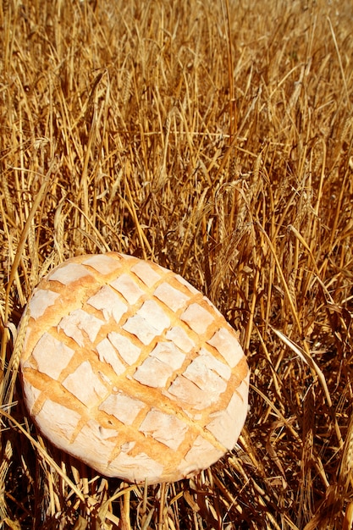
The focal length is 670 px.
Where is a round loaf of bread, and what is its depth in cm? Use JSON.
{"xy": [132, 369], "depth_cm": 78.5}
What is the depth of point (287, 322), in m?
0.970
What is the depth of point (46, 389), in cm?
77.0
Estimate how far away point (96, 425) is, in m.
0.760
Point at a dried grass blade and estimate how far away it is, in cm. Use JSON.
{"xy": [318, 374], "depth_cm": 81.0}
